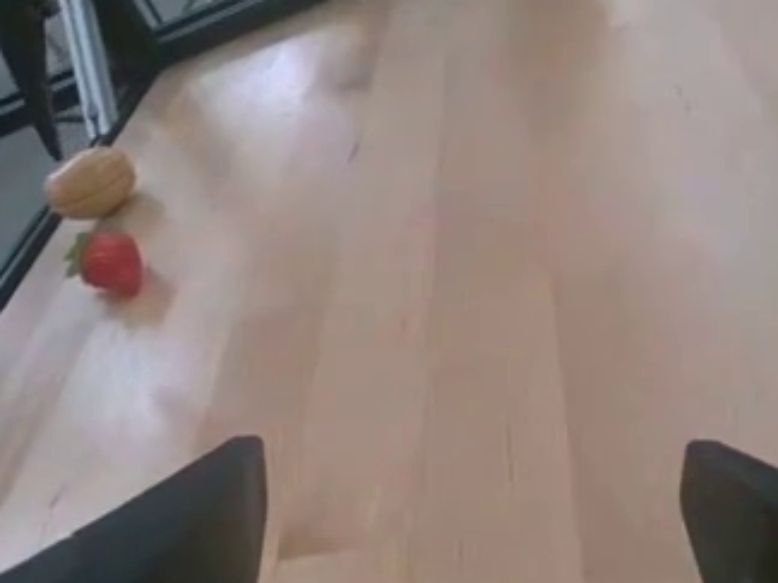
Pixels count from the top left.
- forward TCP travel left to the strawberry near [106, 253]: 11.9 inches
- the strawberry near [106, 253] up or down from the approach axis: down
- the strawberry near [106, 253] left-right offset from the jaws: 6.7 inches left
